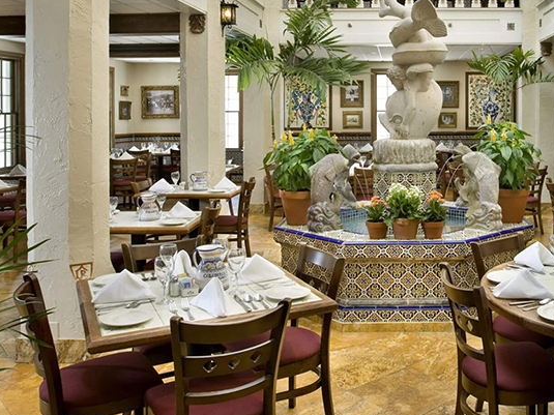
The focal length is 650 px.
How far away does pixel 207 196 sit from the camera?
6.68 metres

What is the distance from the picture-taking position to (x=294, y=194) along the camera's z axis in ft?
22.1

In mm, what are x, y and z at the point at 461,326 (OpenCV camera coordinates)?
(778, 499, 2747)

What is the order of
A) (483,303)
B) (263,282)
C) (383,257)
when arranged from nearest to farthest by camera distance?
(483,303) < (263,282) < (383,257)

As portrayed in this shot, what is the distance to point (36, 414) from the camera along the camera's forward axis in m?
3.87

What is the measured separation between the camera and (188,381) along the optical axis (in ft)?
9.28

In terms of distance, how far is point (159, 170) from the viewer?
39.5 feet

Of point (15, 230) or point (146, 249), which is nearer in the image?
point (15, 230)

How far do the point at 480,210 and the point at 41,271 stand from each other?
3.18m

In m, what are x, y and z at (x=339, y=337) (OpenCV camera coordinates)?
(0.45, 0.89, 4.71)

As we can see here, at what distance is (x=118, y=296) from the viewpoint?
122 inches

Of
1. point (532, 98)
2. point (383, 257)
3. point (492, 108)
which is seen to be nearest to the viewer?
point (383, 257)

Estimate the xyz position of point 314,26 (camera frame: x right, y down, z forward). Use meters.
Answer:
(0.49, -2.39, 8.47)

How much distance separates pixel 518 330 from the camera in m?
3.24

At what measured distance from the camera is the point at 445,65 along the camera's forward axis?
12.6 metres

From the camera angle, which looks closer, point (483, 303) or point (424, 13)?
point (483, 303)

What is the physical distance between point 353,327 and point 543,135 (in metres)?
5.96

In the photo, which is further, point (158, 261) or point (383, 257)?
point (383, 257)

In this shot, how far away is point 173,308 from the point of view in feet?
9.86

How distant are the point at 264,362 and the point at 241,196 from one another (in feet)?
13.4

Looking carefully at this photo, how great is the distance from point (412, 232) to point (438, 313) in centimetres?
61

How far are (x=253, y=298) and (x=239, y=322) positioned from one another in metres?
0.62

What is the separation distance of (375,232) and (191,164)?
10.2ft
